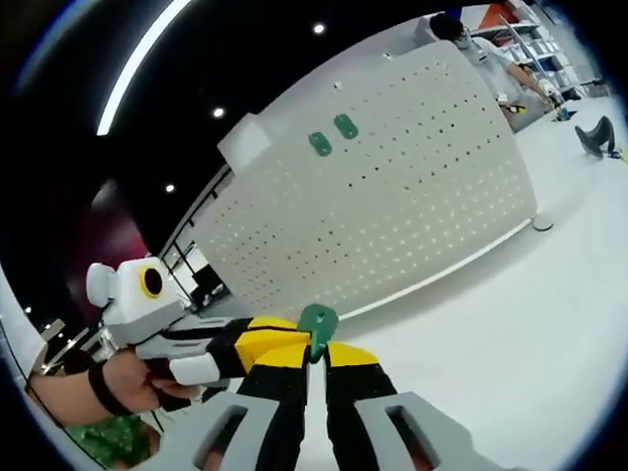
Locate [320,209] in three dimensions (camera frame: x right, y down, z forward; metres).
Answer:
(0.011, -0.045, 0.371)

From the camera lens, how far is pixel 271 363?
0.255 ft

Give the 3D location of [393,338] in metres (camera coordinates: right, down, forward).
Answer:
(0.126, 0.163, 0.293)

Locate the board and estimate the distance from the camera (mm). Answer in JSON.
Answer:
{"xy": [414, 146], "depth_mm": 289}

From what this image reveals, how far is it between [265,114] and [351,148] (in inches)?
117.59

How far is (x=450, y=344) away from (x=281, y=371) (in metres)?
0.250

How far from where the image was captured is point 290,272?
43.6cm

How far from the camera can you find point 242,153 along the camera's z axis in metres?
2.673

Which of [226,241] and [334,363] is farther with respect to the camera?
[226,241]

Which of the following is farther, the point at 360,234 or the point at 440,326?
the point at 360,234

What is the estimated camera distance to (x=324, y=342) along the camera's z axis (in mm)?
120

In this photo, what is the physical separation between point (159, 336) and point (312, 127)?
1.150ft

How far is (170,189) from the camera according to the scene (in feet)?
10.653

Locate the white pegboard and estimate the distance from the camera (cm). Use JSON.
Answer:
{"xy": [413, 186], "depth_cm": 31.2}

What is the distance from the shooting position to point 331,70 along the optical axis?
225.3 centimetres

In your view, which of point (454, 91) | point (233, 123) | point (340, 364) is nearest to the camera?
point (340, 364)

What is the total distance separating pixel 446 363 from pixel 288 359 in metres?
0.226

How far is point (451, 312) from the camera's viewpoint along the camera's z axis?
256 mm

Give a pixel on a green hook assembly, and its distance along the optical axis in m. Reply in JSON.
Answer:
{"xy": [317, 319], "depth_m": 0.124}

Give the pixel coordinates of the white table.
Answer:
[515, 328]

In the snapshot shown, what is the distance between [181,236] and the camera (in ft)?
14.639
